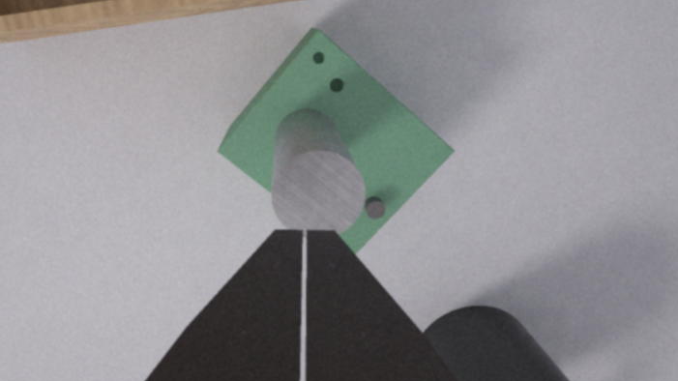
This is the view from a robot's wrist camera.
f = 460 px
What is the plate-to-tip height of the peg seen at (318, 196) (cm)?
7 cm.
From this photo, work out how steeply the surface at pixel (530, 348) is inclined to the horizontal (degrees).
88°.
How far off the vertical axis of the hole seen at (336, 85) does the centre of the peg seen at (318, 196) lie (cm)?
3 cm.
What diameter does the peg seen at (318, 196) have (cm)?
3 cm.
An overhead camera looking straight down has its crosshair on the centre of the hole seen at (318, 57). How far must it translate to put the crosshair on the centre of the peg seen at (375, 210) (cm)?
7 cm.
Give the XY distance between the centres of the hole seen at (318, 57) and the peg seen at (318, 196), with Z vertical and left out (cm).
4 cm.
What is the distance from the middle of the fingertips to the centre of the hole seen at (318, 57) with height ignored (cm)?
4 cm.
